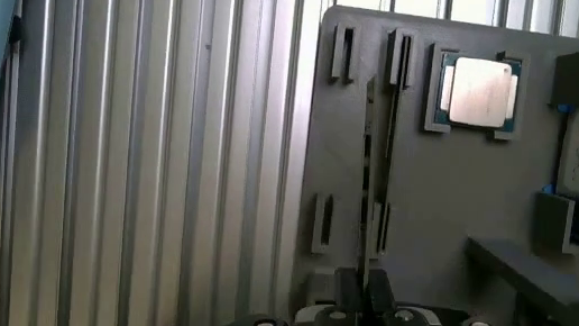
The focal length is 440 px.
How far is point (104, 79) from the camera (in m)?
0.289
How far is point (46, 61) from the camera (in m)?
0.287
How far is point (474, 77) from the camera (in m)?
0.278
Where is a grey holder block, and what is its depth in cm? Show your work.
Location: (575, 72)
Edge pixels: (570, 105), (577, 51)
Apparent size = √((577 − 570)² + (105 − 51)²) = 54 px
True size ≈ 3.3 cm
Distance = focal length × true size / apparent size = 440 × 3.3 / 54 = 26.9 cm
